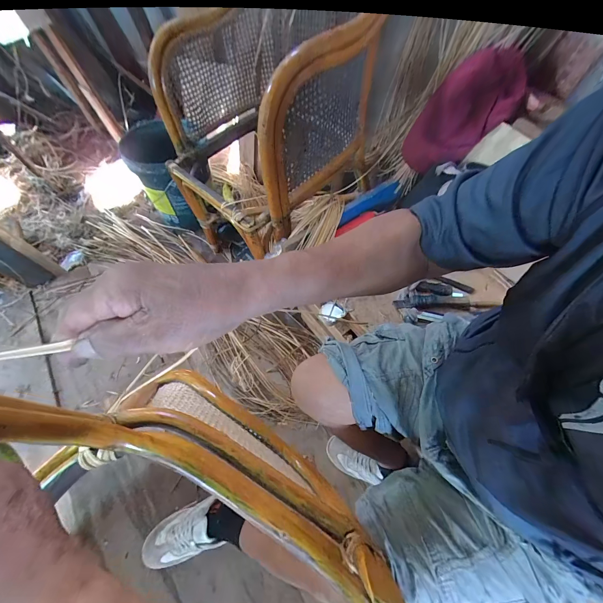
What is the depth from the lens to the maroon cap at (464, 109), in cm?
69.7
